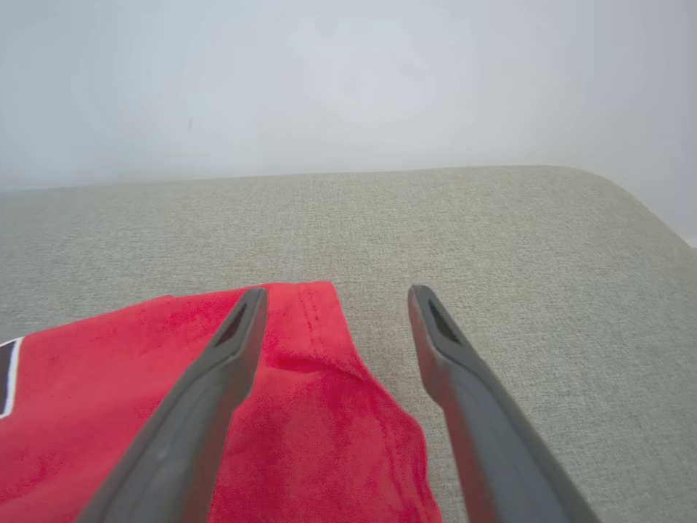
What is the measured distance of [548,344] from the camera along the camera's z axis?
21.1cm

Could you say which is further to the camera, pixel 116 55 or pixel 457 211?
pixel 116 55

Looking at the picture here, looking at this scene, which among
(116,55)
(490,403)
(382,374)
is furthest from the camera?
(116,55)

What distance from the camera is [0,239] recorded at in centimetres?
27.8

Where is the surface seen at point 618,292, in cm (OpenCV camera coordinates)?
(19.2, 2.2, 24.6)

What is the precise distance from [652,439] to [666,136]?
53.6cm

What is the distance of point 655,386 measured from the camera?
19.4 centimetres

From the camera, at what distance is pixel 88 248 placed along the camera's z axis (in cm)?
26.8

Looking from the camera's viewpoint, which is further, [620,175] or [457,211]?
[620,175]

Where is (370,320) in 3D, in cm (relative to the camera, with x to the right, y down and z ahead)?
(1.4, 3.6, 21.8)

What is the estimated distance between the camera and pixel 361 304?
0.23 m

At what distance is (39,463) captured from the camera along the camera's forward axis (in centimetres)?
11.8

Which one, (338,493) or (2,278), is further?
(2,278)

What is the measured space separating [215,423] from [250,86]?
1.512 ft

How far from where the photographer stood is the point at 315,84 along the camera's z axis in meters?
0.45

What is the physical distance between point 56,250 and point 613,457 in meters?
0.38

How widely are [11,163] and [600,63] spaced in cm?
78.8

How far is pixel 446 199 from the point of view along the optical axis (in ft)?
1.08

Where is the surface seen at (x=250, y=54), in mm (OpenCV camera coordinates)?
(-113, -239, 426)

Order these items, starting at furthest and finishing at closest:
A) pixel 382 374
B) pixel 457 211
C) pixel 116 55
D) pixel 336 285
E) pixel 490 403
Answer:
pixel 116 55 > pixel 457 211 > pixel 336 285 > pixel 382 374 > pixel 490 403

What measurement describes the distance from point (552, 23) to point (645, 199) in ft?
1.15

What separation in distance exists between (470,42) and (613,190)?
23.3 centimetres

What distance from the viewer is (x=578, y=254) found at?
0.900 ft
